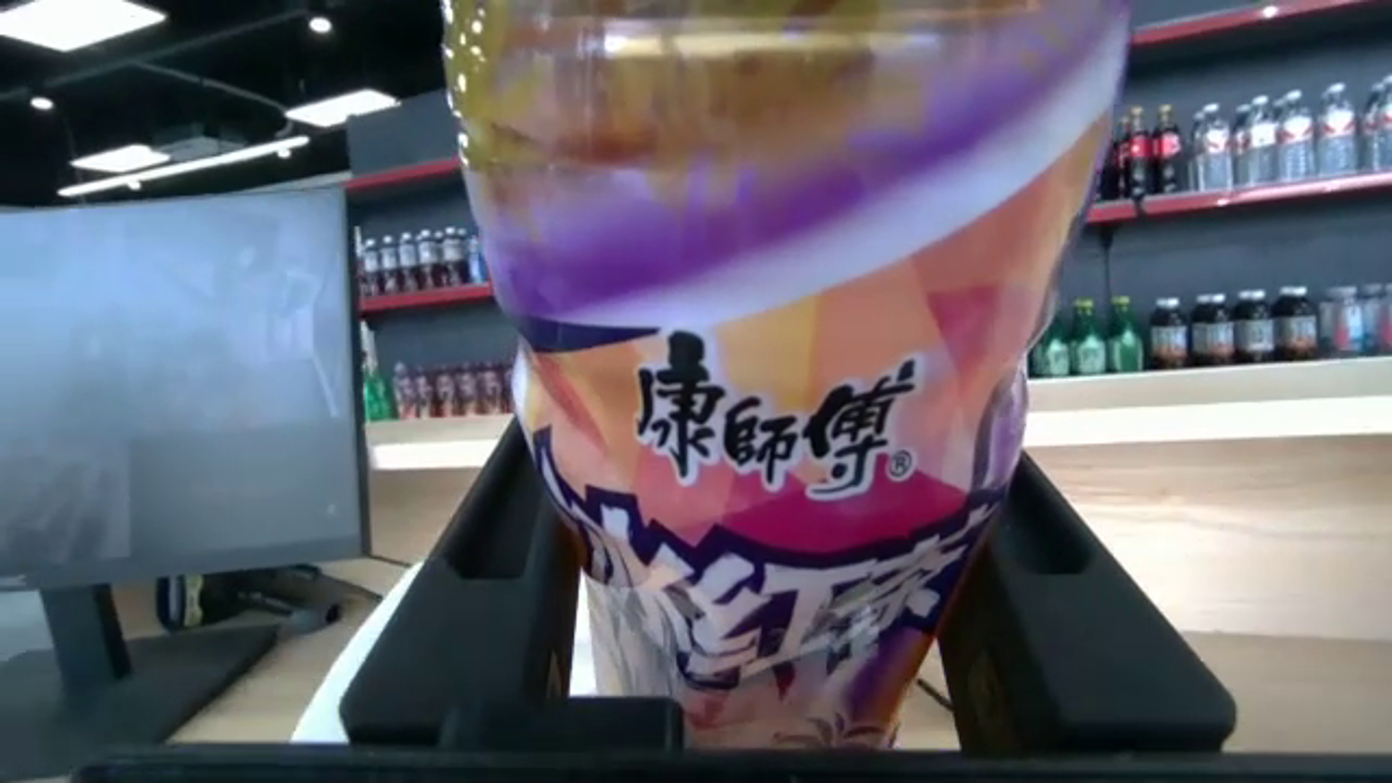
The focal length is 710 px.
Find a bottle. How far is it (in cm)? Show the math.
Position in the image: (1166, 144)
Endpoints: (1167, 105), (1167, 192)
Size in pixels = 192 - 105 = 87 px
True size: about 19.9 cm
Depth = focal length * true size / size in pixels = 710 * 19.9 / 87 = 162.4 cm
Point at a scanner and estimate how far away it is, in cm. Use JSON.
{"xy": [1090, 699], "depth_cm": 6.8}
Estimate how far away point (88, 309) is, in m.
0.513
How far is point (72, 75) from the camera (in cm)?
335.8
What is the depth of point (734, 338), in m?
0.063
